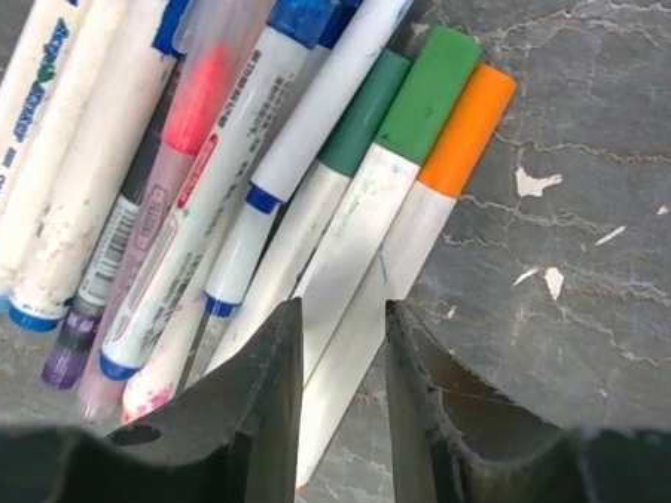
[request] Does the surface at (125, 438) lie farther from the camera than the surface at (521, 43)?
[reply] No.
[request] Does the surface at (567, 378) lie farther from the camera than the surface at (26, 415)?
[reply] No.
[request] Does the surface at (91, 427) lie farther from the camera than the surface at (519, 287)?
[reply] Yes.
